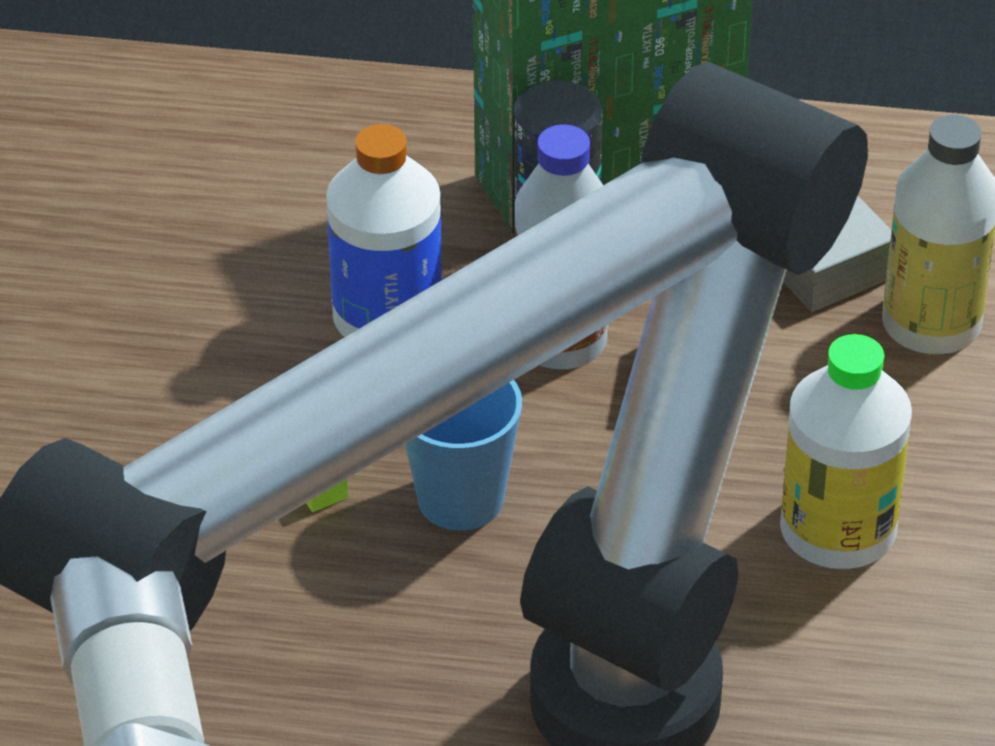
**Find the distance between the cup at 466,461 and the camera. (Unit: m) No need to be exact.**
Approximately 1.9 metres

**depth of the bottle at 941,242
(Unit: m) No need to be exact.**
Approximately 2.0 metres

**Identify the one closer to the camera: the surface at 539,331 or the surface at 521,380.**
The surface at 539,331

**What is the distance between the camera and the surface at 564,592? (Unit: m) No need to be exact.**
Approximately 1.7 metres

